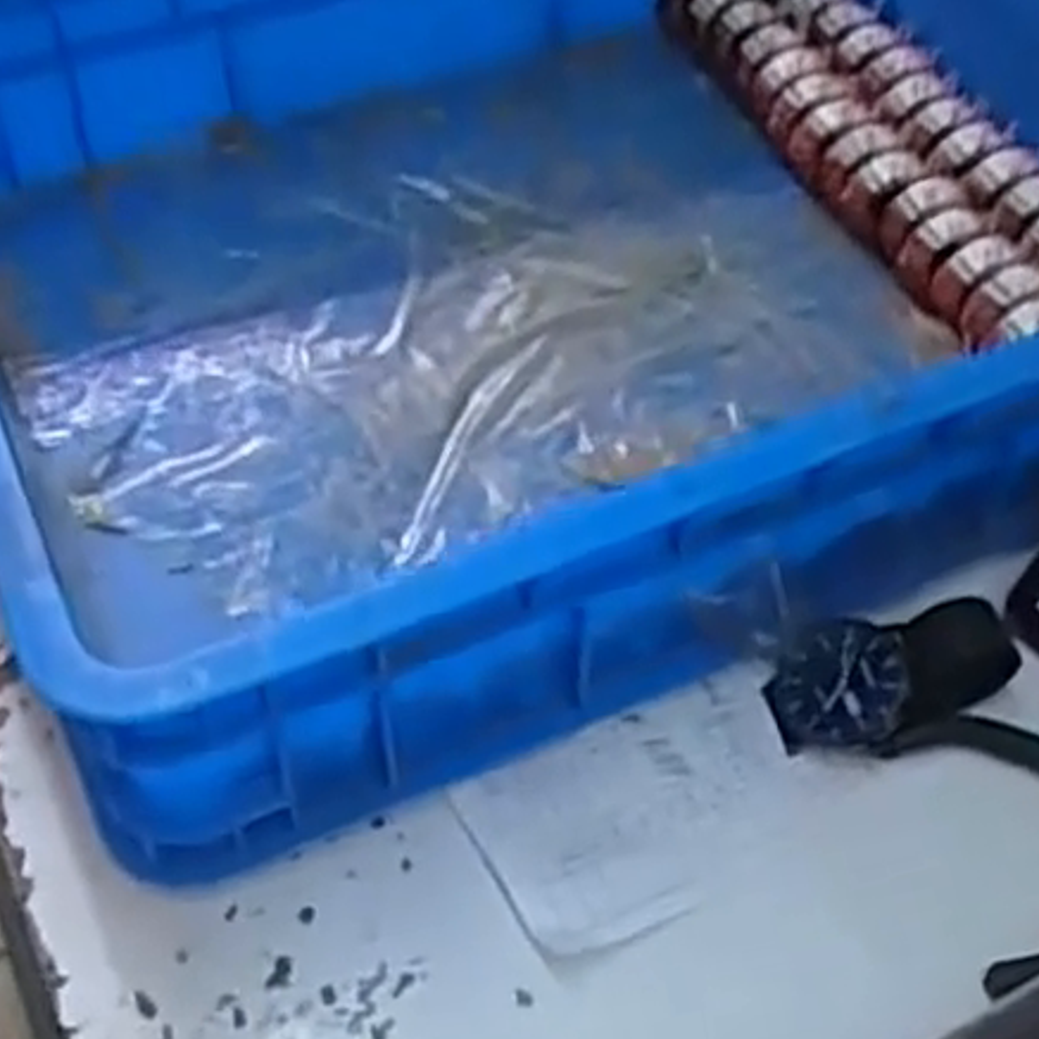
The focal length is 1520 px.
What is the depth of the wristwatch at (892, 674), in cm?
46.0
